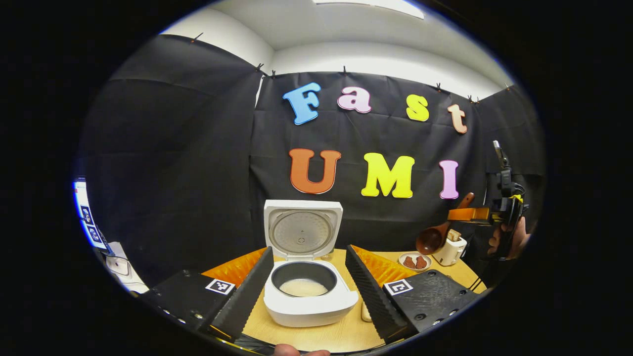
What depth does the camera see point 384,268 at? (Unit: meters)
0.092 m
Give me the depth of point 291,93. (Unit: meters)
0.896 m
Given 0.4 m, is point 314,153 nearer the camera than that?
no
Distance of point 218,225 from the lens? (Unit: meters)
0.734 m
